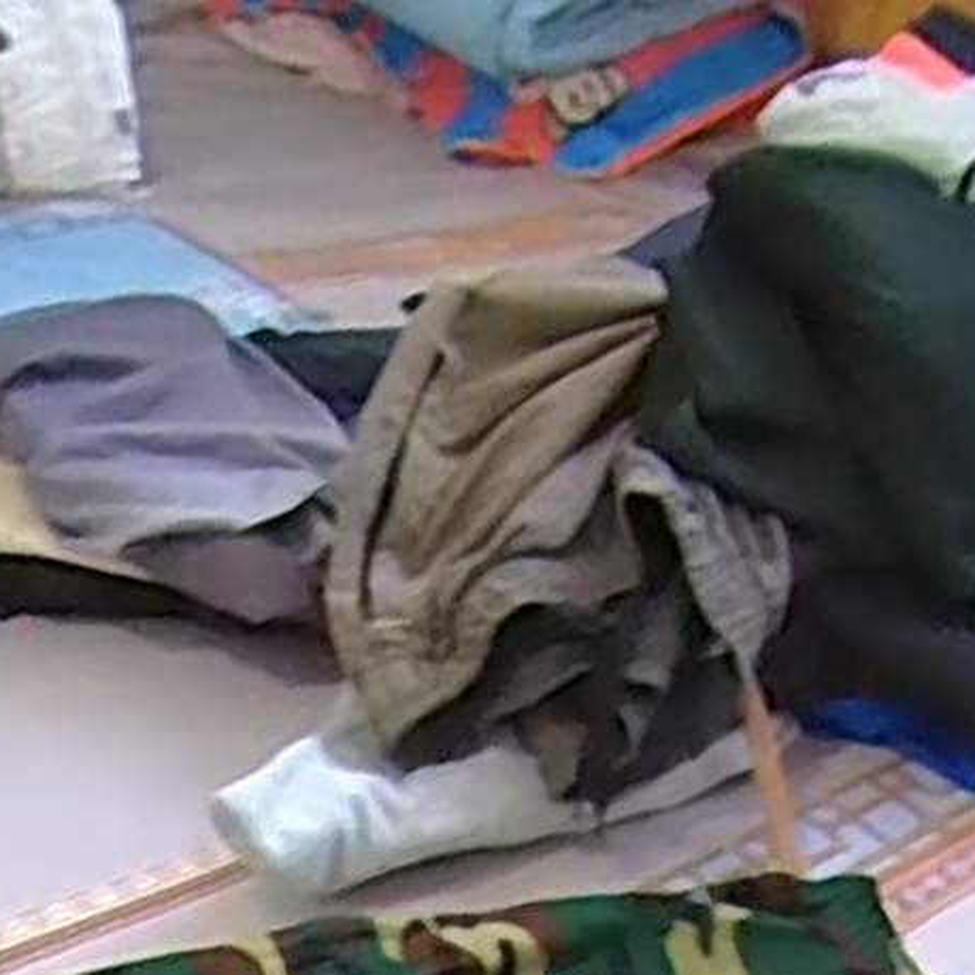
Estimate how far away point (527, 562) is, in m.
0.663
